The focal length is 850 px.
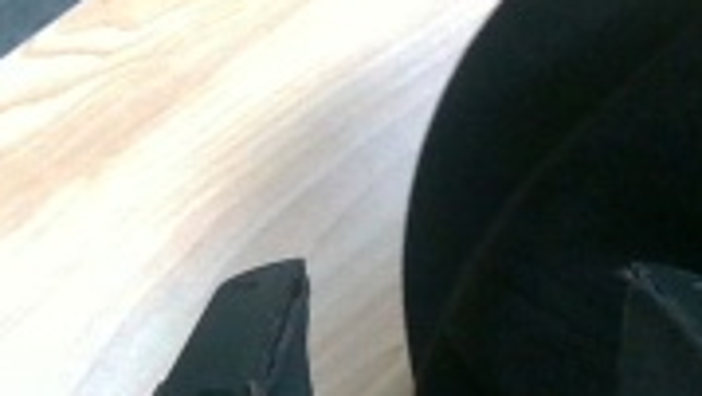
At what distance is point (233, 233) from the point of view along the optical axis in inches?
12.94

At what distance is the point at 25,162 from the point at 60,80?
3.6 cm

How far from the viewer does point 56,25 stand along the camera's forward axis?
35.7 cm

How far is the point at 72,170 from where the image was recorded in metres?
0.338

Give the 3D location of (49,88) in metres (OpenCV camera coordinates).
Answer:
(-0.119, -0.042, 0.349)

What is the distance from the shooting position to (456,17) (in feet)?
1.165

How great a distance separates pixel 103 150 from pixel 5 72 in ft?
0.172

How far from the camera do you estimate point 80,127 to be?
343 millimetres

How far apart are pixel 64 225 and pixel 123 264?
0.028m

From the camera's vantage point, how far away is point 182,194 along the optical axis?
33.4 centimetres

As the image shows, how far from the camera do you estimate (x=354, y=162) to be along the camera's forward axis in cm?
33.6

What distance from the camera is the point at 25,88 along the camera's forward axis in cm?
34.9

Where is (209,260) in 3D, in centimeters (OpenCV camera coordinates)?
(-5.3, 2.4, 32.6)

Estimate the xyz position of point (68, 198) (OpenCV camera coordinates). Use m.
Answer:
(-0.108, 0.001, 0.335)

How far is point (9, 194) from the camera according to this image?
1.100ft

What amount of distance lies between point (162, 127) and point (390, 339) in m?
0.122

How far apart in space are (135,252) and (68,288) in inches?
1.10

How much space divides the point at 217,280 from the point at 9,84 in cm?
11.6
